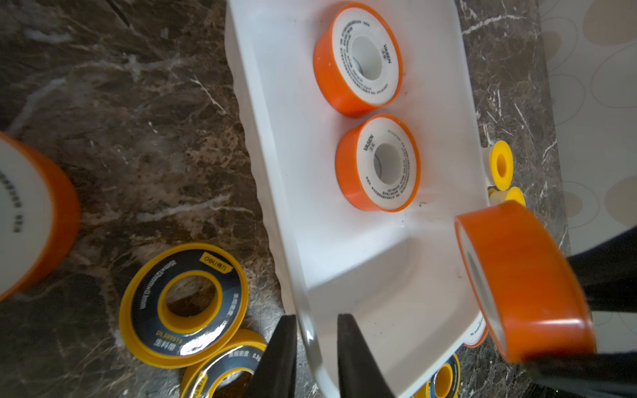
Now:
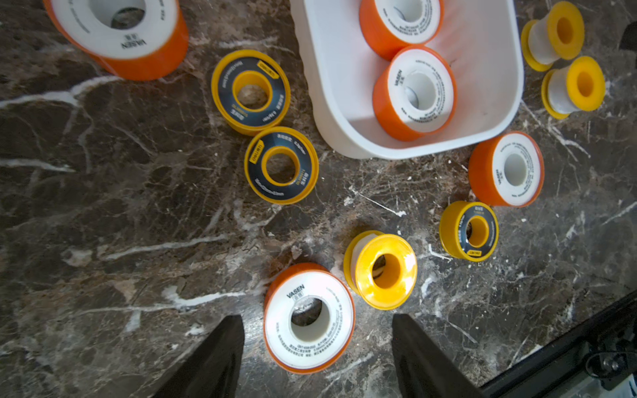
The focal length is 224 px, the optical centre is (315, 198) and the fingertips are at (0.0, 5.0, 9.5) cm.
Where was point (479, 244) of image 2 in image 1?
[445, 394]
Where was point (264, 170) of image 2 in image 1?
out of view
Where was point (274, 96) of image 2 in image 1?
[224, 299]
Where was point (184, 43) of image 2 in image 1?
[72, 228]
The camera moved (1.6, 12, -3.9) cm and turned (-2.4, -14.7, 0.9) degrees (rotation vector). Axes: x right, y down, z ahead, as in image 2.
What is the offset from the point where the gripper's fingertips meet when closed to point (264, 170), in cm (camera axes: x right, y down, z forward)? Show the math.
Same point in image 1: out of view, so can't triangulate
Depth by eye: about 16.9 cm
Right of the camera = (x - centre x) * depth / focal length = (264 - 315) * 16.9 / 224 = -3.8 cm
Down from the camera = (y - centre y) * depth / focal length = (170 - 198) * 16.9 / 224 = -2.1 cm
Offset = (right, down, depth) - fingertips = (-3.8, -2.1, 16.9) - (0.0, 5.0, 9.5) = (-3.8, -7.1, 7.4) cm
Between the fingers? no
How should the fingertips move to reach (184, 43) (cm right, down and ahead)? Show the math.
Same point in image 1: (72, 228)
Lens distortion: small
With the camera's turn undone = (72, 228) rotated by (2.4, 14.7, -0.9) degrees = (173, 216)
Shift in y = 216 - 43 = 173 px
Pixels from centre = 216 - 198 = 18 px
Depth = (focal length * move down - pixels from centre * move ahead) / shift = (224 * 12 - 18 * (-3.9)) / 173 = (2688 - (-70.2)) / 173 = 2758.2 / 173 = 15.9 cm
Right of the camera: about -9.3 cm
Down from the camera: about -10.3 cm
Offset = (right, down, depth) - fingertips = (-9.3, -10.3, 15.9) - (0.0, 5.0, 9.5) = (-9.3, -15.3, 6.4) cm
Between the fingers? no
